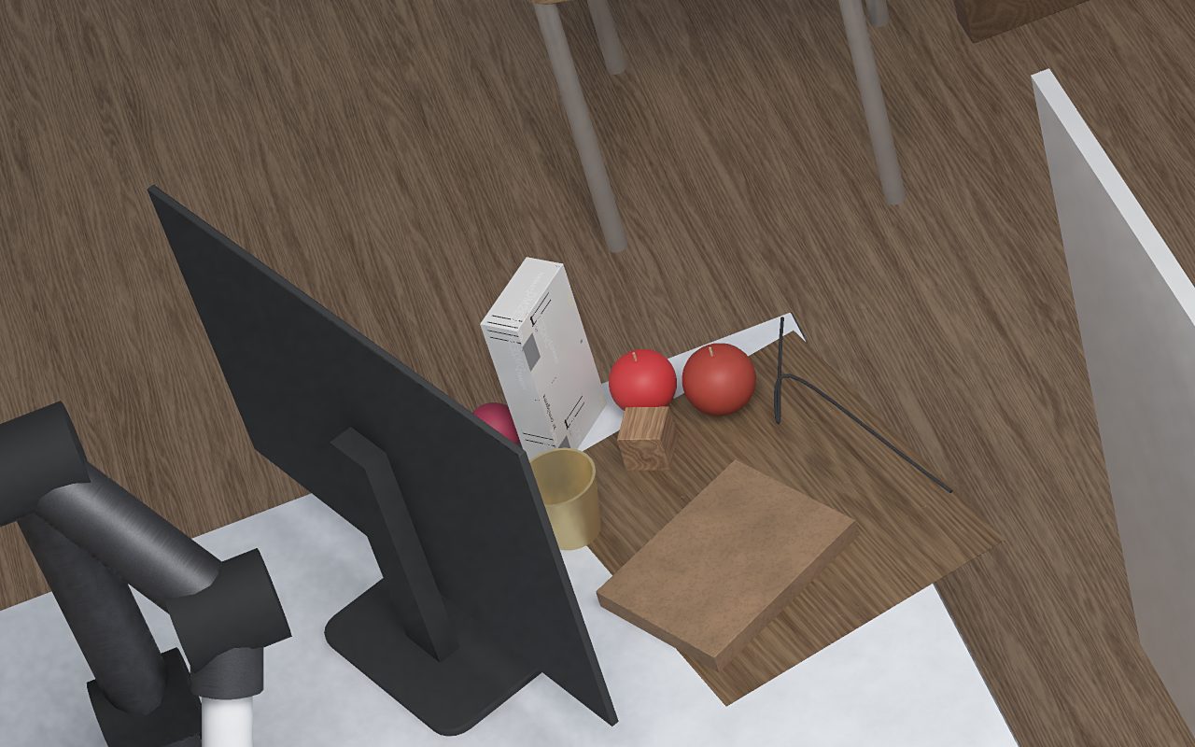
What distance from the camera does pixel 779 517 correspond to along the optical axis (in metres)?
3.57

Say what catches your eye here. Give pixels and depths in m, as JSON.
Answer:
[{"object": "box", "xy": [543, 359], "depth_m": 3.636}, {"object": "cup", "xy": [569, 495], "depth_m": 3.656}]

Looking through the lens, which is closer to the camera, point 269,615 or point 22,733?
point 269,615

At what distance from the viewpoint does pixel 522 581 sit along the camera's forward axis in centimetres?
329.2

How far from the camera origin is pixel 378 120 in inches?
209.42

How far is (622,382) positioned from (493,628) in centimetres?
36.8

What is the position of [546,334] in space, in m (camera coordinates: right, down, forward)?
(-0.050, -0.038, 3.632)

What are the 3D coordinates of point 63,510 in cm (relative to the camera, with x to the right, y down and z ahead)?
(-45.3, 11.6, 315.2)

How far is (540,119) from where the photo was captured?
5.24 meters

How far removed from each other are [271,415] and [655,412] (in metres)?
0.38

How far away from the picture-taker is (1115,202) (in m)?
3.55

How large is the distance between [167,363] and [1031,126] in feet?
3.98

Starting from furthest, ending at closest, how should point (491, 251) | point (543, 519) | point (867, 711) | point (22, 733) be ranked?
point (491, 251) → point (22, 733) → point (867, 711) → point (543, 519)

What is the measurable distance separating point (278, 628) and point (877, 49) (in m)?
2.22

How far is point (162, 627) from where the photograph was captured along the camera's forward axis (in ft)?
12.08

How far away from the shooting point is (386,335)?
4.98m

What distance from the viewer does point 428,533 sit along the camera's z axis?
3.42 m

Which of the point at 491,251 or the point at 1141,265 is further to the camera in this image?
the point at 491,251
